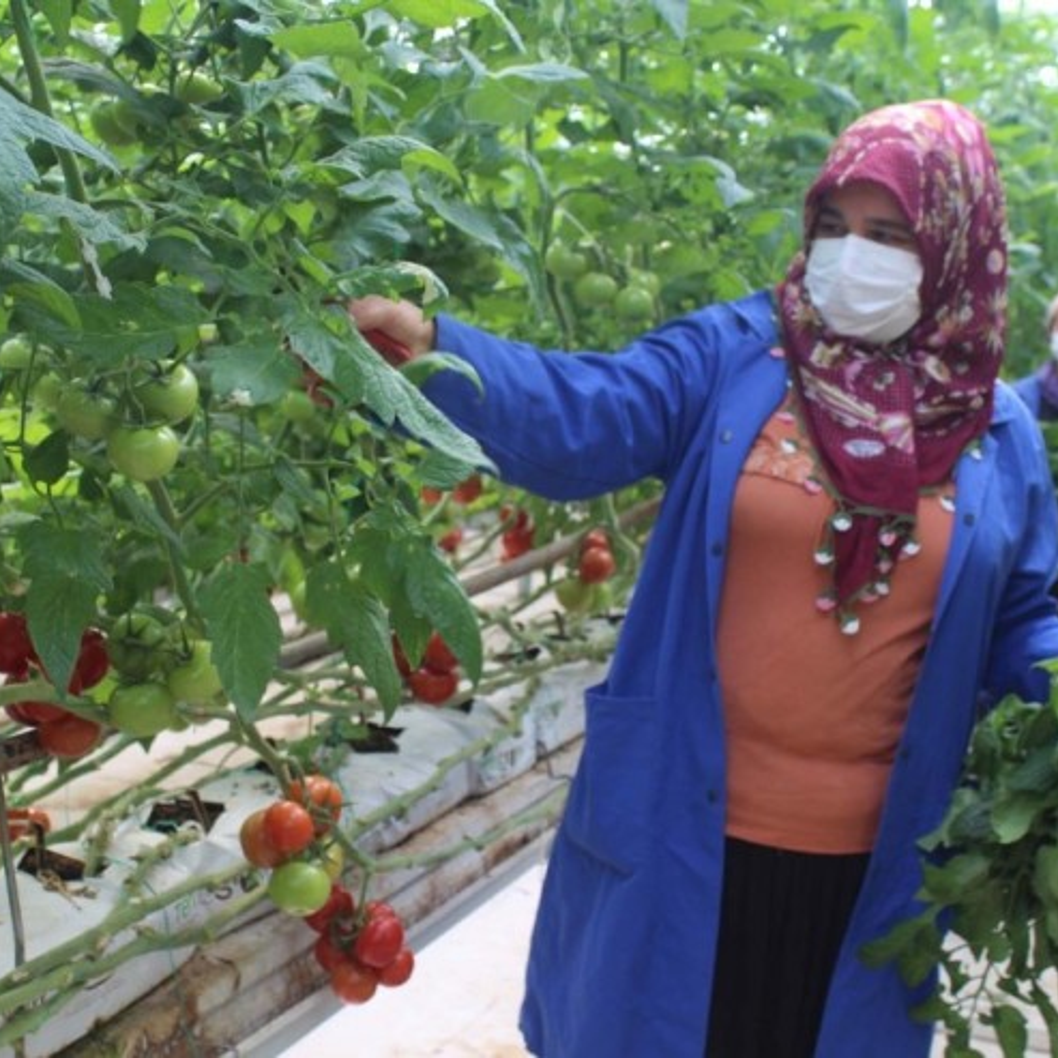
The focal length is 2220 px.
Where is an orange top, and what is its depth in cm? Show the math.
Position in the image: (812, 664)
Opposite edges: (786, 402), (816, 848)
Size in the image = √((816 − 786)² + (848 − 402)²) = 447 px
Physical size ≈ 48.3 cm
Depth = focal length × physical size ÷ size in the image = 2220 × 48.3 ÷ 447 = 239.9 cm
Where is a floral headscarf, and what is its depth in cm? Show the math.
Position in the image: (917, 372)
Opposite edges: (853, 629), (943, 101)
Size in the image = √((943 − 853)² + (629 − 101)²) = 536 px
Physical size ≈ 58.5 cm
Depth = focal length × physical size ÷ size in the image = 2220 × 58.5 ÷ 536 = 242.3 cm
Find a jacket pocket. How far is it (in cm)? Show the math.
Position in the image: (614, 782)
Opposite edges: (608, 865), (623, 698)
Size in the image = √((623 − 608)² + (865 − 698)²) = 168 px
Physical size ≈ 18.4 cm
Depth = focal length × physical size ÷ size in the image = 2220 × 18.4 ÷ 168 = 243.1 cm
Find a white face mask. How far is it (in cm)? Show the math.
Position in the image: (865, 288)
Opposite edges: (807, 258), (921, 314)
Size in the image = √((921 − 807)² + (314 − 258)²) = 127 px
Physical size ≈ 13.8 cm
Depth = focal length × physical size ÷ size in the image = 2220 × 13.8 ÷ 127 = 241.2 cm
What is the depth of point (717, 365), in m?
2.46
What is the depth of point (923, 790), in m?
2.39
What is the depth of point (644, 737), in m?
2.42
